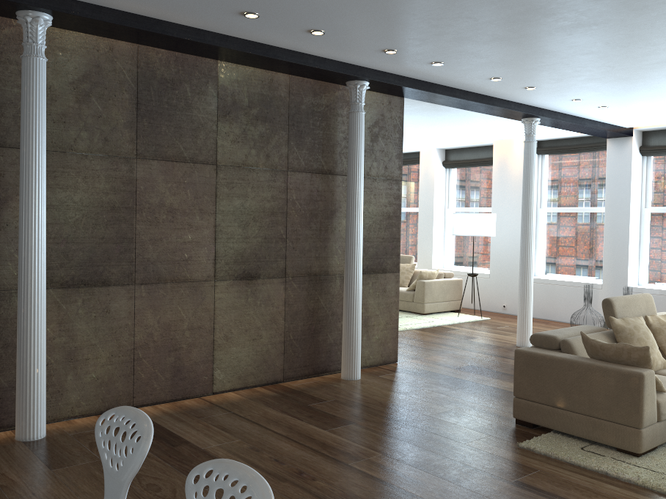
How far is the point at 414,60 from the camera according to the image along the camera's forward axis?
19.0ft

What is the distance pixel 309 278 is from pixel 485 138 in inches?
225

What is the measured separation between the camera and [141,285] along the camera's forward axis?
5.24m

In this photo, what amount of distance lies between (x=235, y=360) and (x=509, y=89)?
4031 mm

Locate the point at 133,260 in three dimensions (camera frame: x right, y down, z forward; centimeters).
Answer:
(-158, 9, 519)

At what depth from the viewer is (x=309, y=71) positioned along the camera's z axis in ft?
19.3

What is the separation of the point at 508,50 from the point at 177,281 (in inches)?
133

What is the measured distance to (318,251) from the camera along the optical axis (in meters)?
6.38

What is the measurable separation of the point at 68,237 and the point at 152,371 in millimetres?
1284

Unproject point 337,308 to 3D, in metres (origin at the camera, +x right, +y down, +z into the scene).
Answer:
(0.04, 0.59, 6.57)

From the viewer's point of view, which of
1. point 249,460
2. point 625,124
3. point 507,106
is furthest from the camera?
point 625,124

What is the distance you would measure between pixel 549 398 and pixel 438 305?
6220 millimetres

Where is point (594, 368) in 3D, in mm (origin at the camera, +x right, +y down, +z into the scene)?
(1816, 825, 4513)

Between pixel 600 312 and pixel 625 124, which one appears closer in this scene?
pixel 625 124

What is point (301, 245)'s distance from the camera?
6247 millimetres

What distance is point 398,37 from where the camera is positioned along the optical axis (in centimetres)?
509

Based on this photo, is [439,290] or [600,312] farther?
[439,290]

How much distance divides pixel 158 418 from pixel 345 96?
3529 mm

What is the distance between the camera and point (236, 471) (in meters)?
1.85

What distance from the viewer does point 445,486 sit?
3.82m

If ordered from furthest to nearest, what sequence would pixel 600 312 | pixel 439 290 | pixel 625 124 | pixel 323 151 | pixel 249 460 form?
pixel 439 290 → pixel 600 312 → pixel 625 124 → pixel 323 151 → pixel 249 460

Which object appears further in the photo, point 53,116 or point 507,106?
point 507,106

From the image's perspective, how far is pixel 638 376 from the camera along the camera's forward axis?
4.28 m
